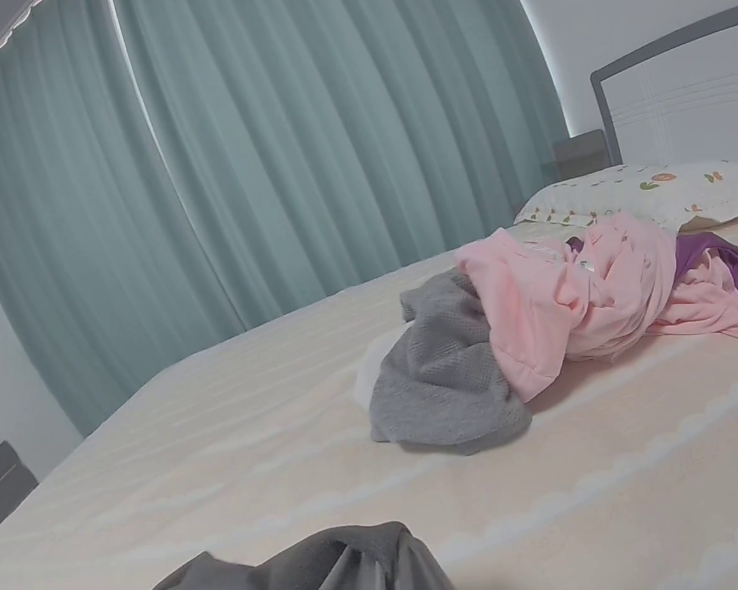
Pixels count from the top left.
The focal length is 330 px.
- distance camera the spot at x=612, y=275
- 0.229 m
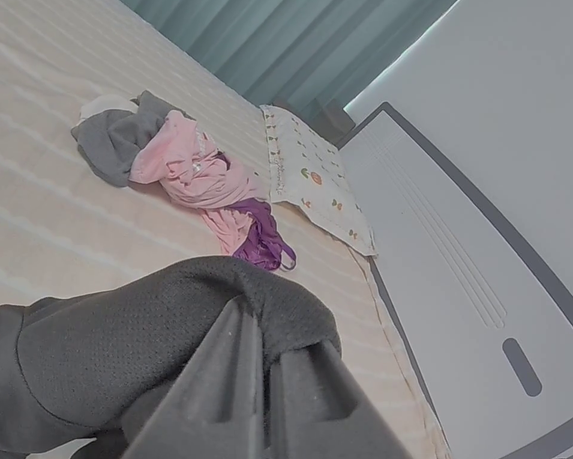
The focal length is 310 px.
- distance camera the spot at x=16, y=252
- 0.292 m
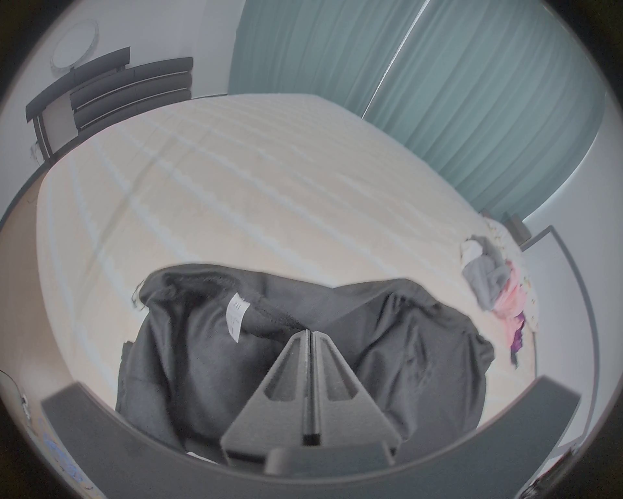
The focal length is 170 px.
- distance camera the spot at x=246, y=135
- 0.324 m
